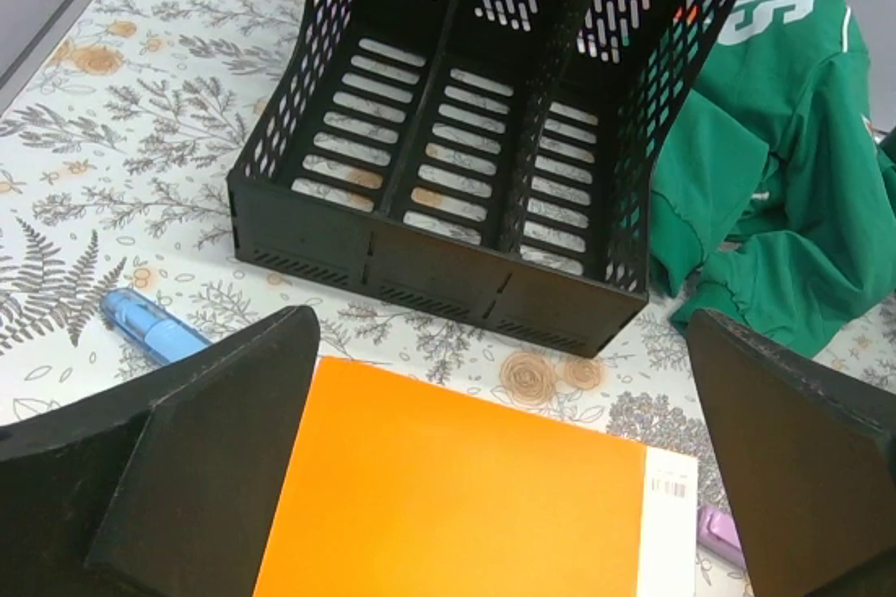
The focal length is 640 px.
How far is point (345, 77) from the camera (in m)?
0.524
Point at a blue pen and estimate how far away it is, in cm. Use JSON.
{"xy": [156, 331], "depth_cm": 36.3}
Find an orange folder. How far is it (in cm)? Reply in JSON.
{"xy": [439, 509], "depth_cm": 36.2}
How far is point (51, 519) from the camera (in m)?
0.064
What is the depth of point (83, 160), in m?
0.422
